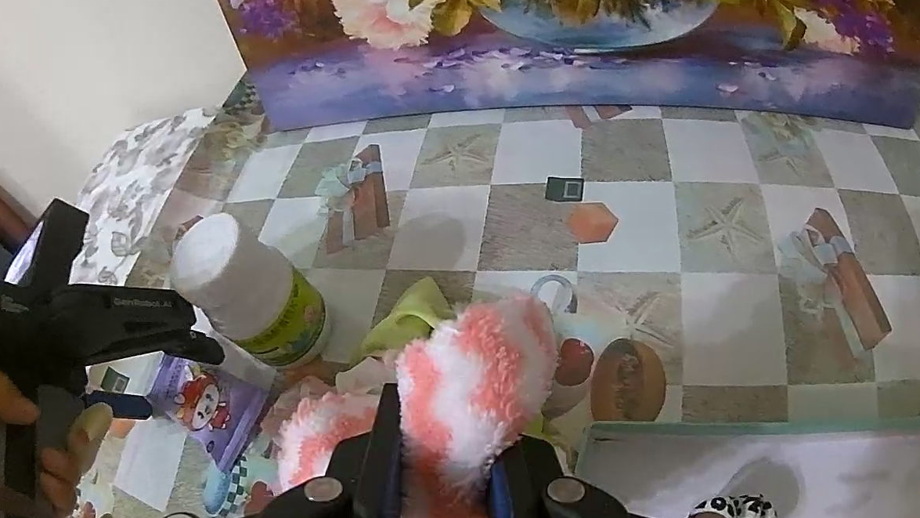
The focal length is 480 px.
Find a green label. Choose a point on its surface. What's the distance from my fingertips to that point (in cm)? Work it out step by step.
Where the fingertips would meet: pixel (440, 403), depth ~ 12.9 cm
Green label: pixel (295, 332), depth ~ 27.3 cm
Forward = object depth - fingertip depth = 27.3 - 12.9 = 14.4 cm
Right of the fingertips ~ -8.4 cm
Down from the fingertips ~ 0.0 cm
Total distance = sqrt(forward**2 + right**2 + down**2) = sqrt(14.4**2 + (-8.4)**2 + 0.0**2) = 16.7 cm
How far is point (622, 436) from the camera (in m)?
0.213
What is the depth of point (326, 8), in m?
0.341
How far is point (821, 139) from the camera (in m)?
0.267
